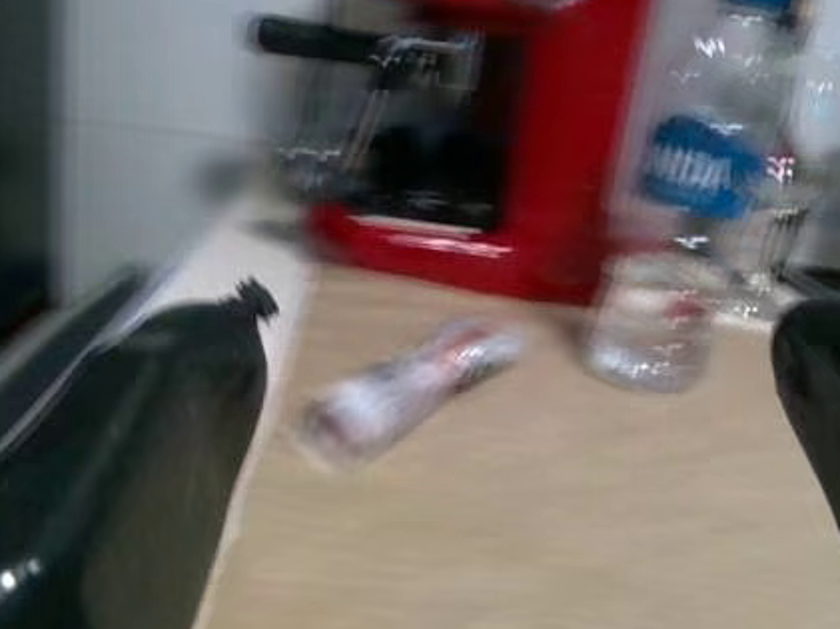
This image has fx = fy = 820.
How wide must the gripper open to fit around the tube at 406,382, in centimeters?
3.0 cm
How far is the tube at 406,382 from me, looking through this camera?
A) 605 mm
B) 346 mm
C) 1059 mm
B
